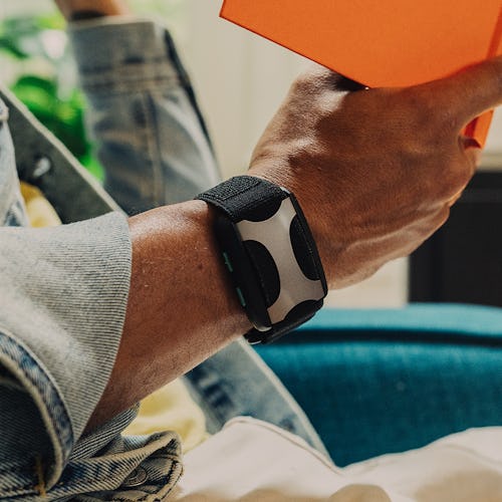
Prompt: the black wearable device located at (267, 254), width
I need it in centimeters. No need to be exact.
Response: 5 cm

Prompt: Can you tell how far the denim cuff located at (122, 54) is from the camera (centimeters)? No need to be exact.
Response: 97 cm

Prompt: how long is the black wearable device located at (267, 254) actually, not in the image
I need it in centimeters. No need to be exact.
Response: 8 cm

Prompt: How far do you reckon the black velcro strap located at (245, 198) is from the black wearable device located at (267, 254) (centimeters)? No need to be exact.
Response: 3 cm

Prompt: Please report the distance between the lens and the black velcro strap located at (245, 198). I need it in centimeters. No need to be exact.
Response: 64 cm

